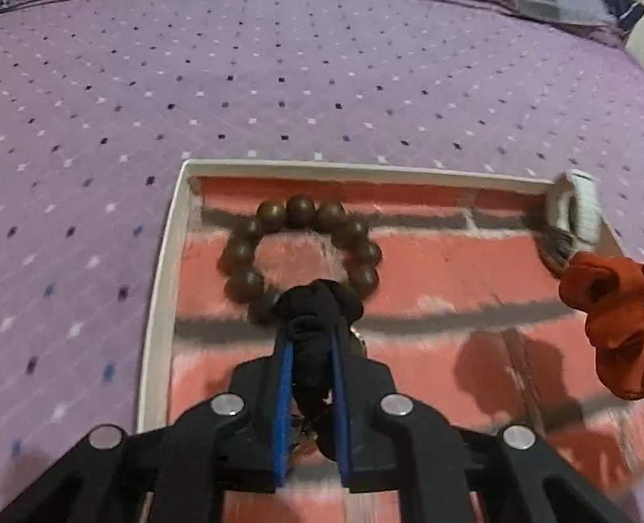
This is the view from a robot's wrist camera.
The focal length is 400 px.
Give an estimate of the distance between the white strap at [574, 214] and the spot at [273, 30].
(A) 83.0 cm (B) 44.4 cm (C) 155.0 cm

B

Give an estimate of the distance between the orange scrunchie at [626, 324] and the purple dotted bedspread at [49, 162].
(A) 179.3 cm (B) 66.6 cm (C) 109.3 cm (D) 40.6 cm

D

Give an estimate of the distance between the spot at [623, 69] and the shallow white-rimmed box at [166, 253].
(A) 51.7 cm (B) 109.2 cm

B

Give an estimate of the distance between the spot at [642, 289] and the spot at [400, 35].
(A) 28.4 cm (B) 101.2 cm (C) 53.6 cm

C

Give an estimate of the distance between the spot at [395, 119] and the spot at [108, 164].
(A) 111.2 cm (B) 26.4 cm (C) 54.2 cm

B

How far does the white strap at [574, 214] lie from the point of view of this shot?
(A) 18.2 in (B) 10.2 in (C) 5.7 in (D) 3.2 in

B

